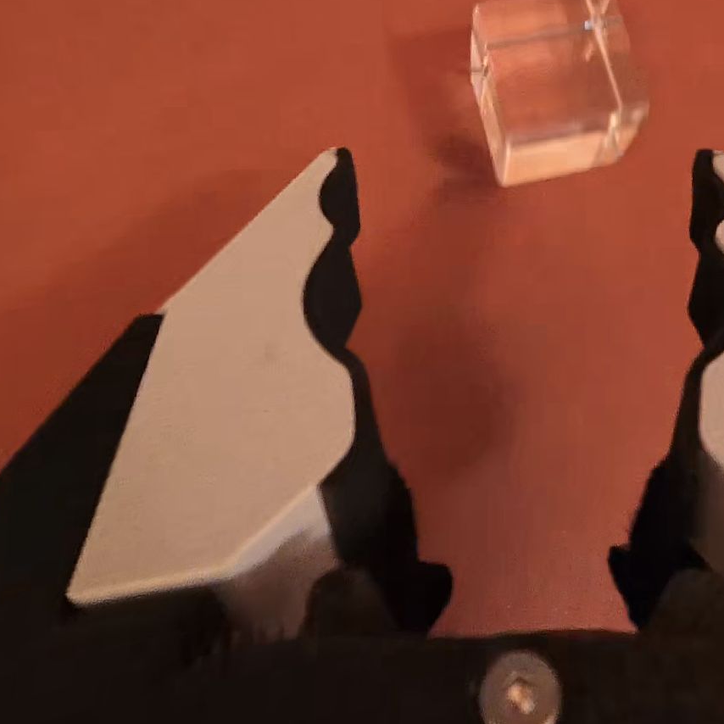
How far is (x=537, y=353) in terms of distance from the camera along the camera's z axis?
182 mm

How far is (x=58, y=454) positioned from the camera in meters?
0.086

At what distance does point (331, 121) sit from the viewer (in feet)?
0.655

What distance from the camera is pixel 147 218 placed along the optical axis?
0.198 meters

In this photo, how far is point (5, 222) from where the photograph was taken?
0.200 metres

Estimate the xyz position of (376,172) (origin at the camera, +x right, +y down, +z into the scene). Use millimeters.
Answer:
(5, -56, 195)

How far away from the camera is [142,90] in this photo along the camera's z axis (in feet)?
0.674

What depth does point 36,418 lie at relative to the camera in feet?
0.628

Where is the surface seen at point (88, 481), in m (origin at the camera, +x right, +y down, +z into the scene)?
(-0.026, 0.010, 0.082)

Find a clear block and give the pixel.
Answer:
(552, 84)

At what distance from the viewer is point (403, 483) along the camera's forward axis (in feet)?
0.602
